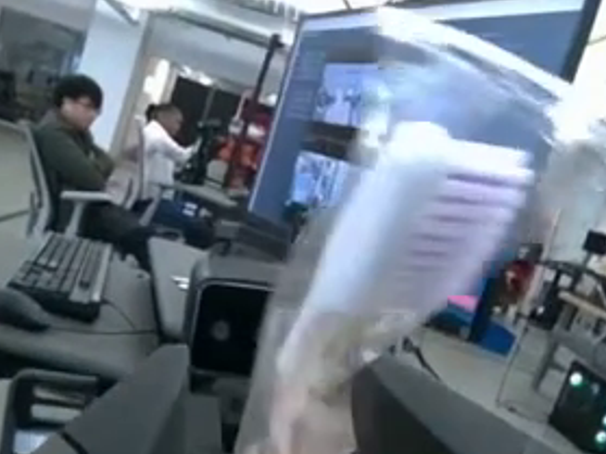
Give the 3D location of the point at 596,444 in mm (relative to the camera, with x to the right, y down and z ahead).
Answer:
(1841, 1389, 4699)

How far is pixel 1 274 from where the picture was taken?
1049mm

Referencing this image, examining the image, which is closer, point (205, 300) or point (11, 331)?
point (205, 300)

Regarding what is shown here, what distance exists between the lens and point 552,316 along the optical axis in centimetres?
565.9

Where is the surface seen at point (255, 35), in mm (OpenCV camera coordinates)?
(-354, -1346, 5017)

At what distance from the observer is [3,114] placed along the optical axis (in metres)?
4.902

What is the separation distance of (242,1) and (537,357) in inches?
137.45

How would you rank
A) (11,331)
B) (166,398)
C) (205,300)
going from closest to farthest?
(166,398)
(205,300)
(11,331)

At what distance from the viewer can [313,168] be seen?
48.43 inches

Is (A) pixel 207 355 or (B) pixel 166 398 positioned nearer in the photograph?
(B) pixel 166 398

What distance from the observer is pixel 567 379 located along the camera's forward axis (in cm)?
498.2

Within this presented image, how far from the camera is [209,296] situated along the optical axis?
0.301m

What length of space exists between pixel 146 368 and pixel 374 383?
3.1 cm

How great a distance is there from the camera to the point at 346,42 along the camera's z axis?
1.231m

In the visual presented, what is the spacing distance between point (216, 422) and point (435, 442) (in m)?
0.210

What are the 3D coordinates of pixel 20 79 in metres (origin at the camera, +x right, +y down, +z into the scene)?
(-2.049, -1.074, 4.903)

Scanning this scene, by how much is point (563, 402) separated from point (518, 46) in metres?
4.555

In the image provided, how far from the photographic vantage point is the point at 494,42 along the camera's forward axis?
91.9 centimetres

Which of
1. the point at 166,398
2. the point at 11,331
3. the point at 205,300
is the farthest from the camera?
the point at 11,331

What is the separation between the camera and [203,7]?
4.977 meters

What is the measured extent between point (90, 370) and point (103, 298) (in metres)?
0.261

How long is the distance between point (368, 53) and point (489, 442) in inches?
44.49

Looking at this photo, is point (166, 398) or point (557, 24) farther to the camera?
point (557, 24)
